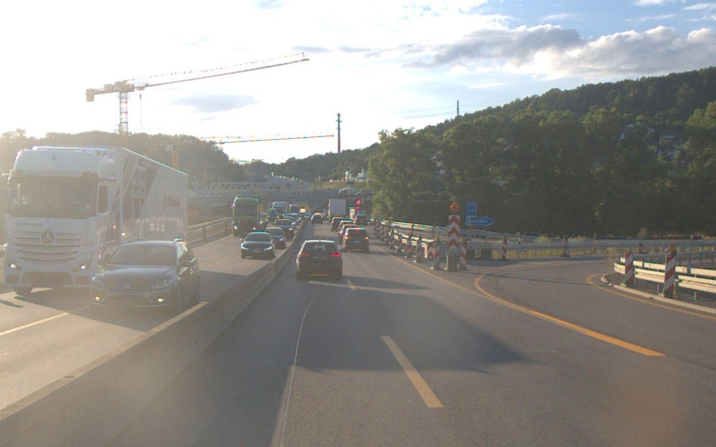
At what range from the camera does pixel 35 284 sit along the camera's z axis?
2340 cm

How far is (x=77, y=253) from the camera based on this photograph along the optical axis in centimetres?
2336

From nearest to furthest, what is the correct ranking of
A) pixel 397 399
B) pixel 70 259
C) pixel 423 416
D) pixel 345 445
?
1. pixel 345 445
2. pixel 423 416
3. pixel 397 399
4. pixel 70 259

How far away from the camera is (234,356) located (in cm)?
1169

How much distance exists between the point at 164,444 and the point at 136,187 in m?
21.5

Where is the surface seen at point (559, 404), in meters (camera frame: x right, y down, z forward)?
(2.00, 1.71, 8.63)

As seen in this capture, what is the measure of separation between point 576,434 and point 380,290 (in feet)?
65.7

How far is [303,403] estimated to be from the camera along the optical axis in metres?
8.41

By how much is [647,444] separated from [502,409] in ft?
5.24

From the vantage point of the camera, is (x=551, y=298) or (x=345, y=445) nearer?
(x=345, y=445)

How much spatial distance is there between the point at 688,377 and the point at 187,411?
6.07m

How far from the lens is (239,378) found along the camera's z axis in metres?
9.85

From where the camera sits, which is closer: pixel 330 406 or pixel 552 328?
pixel 330 406

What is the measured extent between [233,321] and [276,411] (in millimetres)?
7892

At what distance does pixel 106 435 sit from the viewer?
6.31m

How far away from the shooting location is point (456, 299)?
23.6m

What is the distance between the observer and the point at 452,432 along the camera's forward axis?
7179mm

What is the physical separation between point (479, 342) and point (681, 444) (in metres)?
6.87

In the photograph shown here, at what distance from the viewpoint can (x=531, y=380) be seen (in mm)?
10027

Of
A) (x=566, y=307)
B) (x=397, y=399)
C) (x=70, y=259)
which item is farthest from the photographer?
(x=70, y=259)

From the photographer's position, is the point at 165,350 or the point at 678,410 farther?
the point at 165,350

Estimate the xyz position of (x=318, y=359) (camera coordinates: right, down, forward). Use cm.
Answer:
(-52, 173, 1151)

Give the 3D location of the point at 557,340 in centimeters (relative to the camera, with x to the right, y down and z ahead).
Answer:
(328, 184, 1428)
